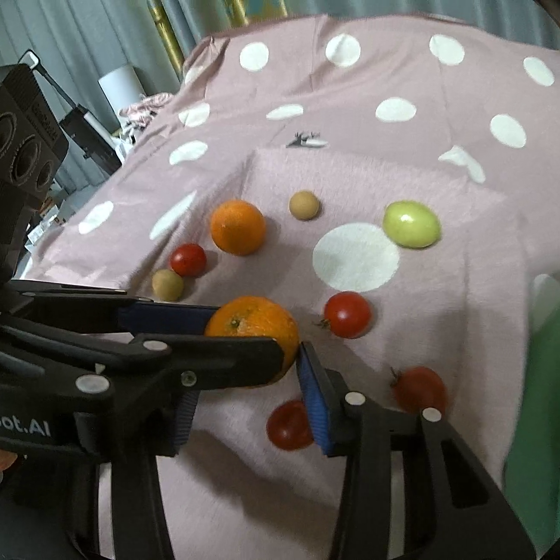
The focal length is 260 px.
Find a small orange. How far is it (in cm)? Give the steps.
Pixel: (238, 224)
Endpoints: (238, 199), (238, 255)
Size in the image = 255 − 199 = 56 px
Physical size ≈ 4.6 cm
Depth = focal length × physical size ÷ size in the image = 260 × 4.6 ÷ 56 = 21.4 cm
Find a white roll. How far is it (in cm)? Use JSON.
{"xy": [121, 86], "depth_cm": 77.3}
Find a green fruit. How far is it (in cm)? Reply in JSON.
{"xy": [411, 224], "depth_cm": 16.3}
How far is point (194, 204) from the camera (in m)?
0.24
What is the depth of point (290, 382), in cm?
15.1
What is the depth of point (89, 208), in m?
0.40
